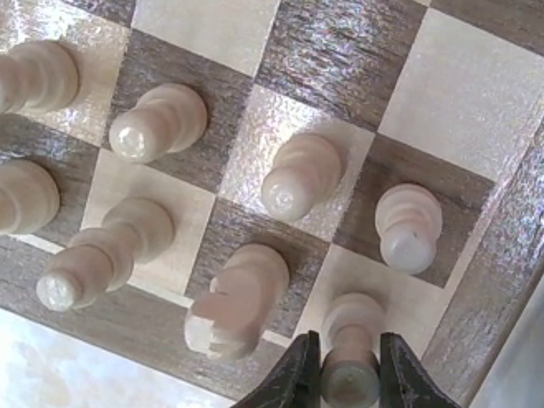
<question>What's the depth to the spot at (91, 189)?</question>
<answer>6.8 inches.</answer>
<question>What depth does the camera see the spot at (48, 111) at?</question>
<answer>6.4 inches.</answer>
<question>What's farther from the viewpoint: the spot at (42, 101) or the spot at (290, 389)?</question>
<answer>The spot at (42, 101).</answer>
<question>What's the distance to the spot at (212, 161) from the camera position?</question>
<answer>6.4 inches.</answer>
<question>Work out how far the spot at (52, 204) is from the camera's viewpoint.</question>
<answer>6.8 inches.</answer>
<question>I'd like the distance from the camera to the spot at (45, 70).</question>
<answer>6.1 inches.</answer>
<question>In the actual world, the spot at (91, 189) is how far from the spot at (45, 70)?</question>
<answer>1.2 inches.</answer>
